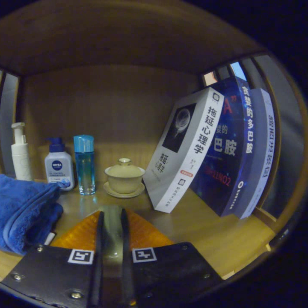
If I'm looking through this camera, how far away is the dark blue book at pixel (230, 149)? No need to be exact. 0.21 metres
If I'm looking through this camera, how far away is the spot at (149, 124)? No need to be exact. 0.35 metres
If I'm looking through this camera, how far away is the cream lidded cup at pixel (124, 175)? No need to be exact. 0.25 metres
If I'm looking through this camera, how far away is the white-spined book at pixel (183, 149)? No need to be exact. 0.22 metres
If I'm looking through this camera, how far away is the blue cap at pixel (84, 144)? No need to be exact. 0.23 metres
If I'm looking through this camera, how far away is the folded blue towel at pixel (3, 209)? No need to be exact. 0.07 metres
